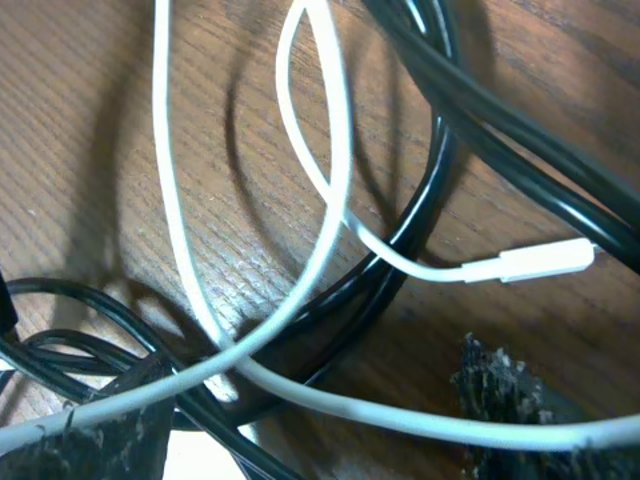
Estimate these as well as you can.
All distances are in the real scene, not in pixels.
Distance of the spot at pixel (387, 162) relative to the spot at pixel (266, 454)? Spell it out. seven centimetres
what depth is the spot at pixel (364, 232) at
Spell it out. ten centimetres
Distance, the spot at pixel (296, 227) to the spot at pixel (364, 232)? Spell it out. two centimetres
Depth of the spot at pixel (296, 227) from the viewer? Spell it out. eleven centimetres
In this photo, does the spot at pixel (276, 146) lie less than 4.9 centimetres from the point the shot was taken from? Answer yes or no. no
